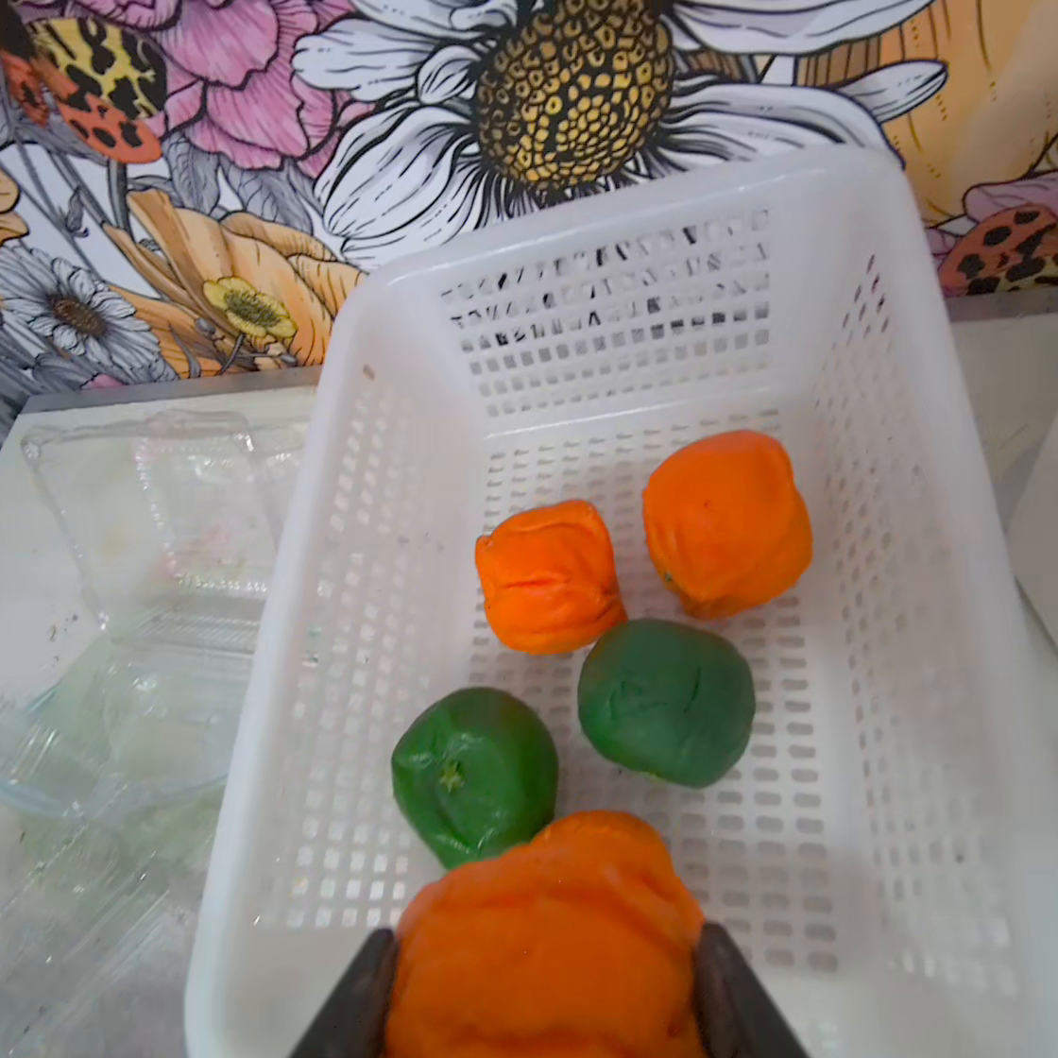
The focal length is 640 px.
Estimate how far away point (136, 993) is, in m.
0.339
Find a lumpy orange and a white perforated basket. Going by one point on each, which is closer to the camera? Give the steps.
Lumpy orange: pixel (541, 981), depth ≈ 7.9 cm
White perforated basket: pixel (281, 687), depth ≈ 25.5 cm
Compare the depths: 7.9 < 25.5
Answer: lumpy orange
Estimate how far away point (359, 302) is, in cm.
32.7
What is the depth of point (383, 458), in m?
0.323
